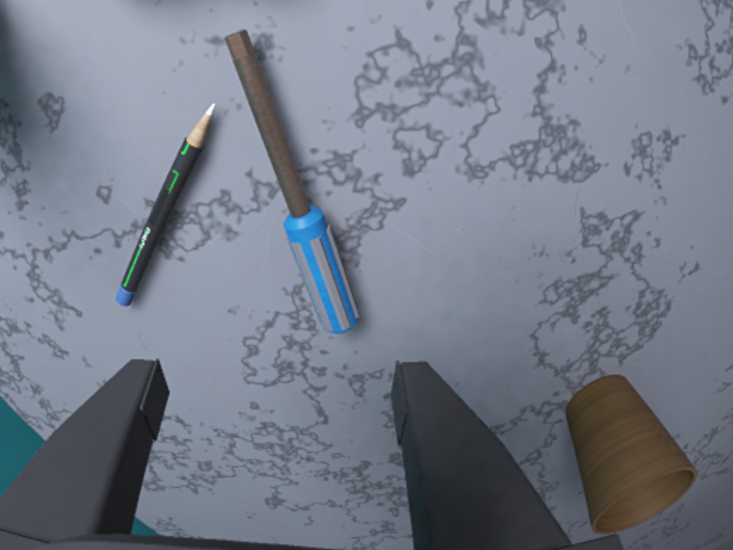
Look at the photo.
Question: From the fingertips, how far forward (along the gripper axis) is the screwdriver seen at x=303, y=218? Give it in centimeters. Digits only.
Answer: 10.4

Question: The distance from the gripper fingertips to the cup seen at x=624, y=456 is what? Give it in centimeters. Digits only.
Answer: 24.5

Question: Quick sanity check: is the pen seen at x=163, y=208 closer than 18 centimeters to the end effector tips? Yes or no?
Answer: yes

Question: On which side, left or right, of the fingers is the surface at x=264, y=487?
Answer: left

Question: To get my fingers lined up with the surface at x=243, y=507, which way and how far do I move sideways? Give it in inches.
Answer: left by 2.2

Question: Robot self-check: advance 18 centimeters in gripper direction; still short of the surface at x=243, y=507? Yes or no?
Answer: no

